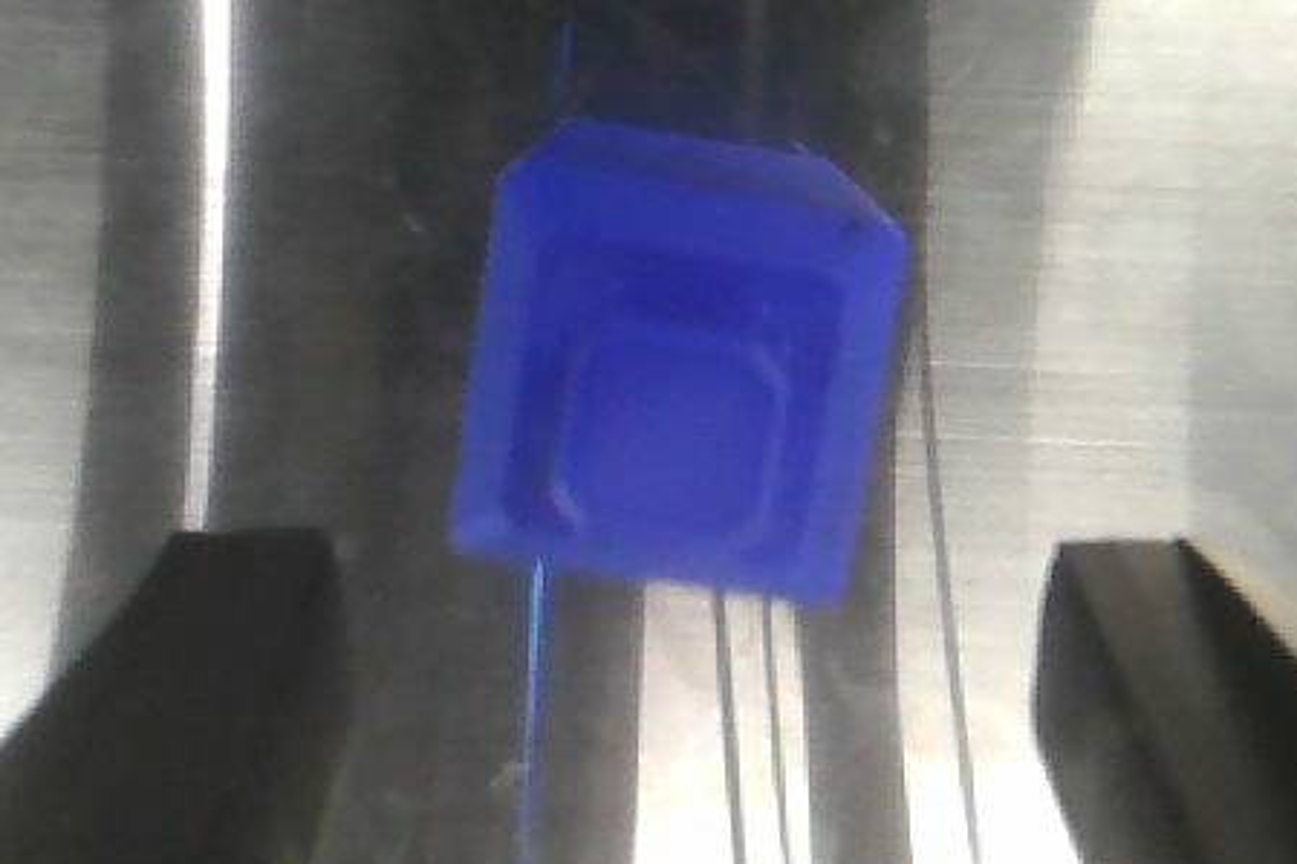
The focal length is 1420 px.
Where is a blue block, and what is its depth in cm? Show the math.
Position in the image: (691, 299)
Edges: (477, 330), (886, 390)
Size in pixels = √((886 − 477)² + (390 − 330)²) = 413 px
Real size ≈ 4.5 cm
Depth = focal length × real size ÷ size in pixels = 1420 × 4.5 ÷ 413 = 15.5 cm
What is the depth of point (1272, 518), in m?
0.23
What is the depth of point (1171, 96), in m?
0.22
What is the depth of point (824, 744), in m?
0.24
